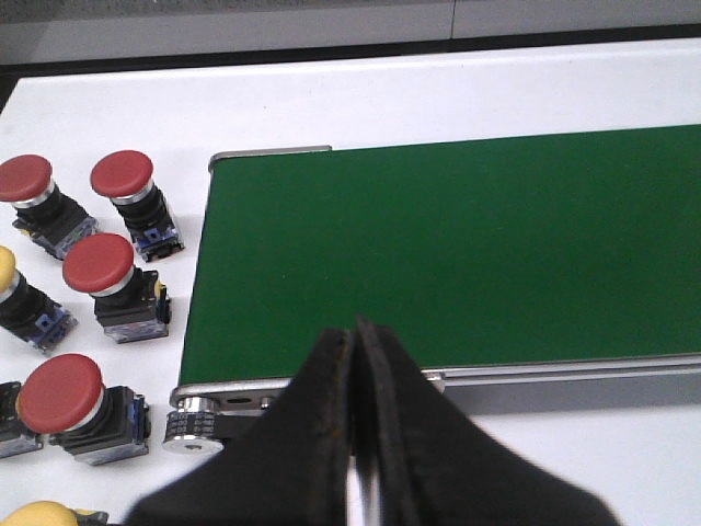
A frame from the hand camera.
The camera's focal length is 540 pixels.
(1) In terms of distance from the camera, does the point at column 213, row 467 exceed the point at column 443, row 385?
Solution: no
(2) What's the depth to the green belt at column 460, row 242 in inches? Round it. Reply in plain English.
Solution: From the lens, the green belt at column 460, row 242 is about 12 in away.
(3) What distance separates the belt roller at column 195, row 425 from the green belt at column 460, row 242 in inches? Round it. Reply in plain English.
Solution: As the crow flies, the belt roller at column 195, row 425 to the green belt at column 460, row 242 is 6 in.
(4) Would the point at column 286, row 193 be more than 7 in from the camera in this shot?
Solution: yes
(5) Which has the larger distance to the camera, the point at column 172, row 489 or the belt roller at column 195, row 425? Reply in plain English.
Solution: Measured from the camera, the farther of the point at column 172, row 489 and the belt roller at column 195, row 425 is the belt roller at column 195, row 425.
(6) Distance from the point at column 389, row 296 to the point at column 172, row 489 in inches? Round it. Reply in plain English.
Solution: distance from the point at column 172, row 489 to the point at column 389, row 296 is roughly 9 in
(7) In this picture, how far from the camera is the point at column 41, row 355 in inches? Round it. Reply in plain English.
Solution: The depth of the point at column 41, row 355 is 14 in.
